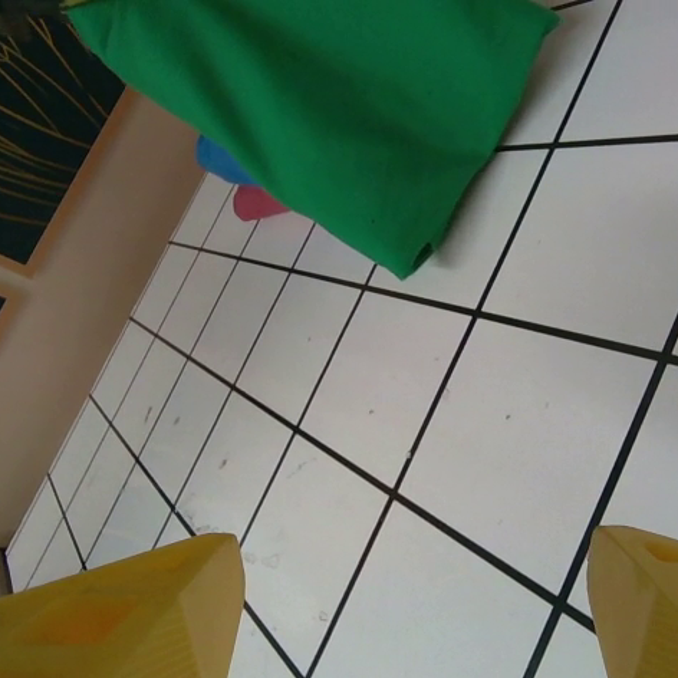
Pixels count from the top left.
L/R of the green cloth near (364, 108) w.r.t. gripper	Left
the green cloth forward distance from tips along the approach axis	260 mm
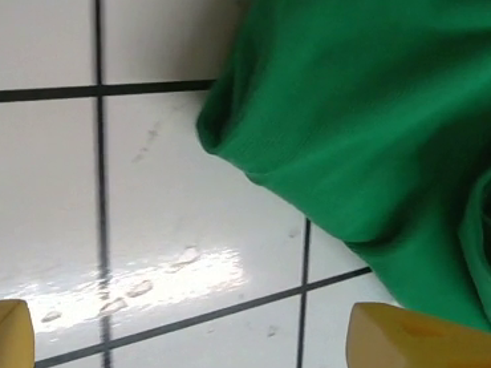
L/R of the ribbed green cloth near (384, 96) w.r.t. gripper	Right
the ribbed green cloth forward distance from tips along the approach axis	131 mm
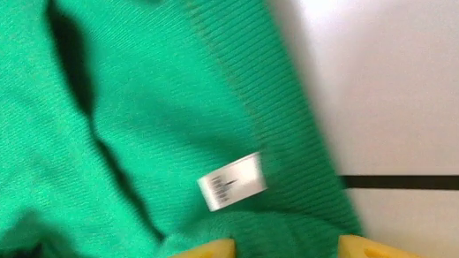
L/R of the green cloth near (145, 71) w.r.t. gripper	Left
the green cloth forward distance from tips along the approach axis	53 mm
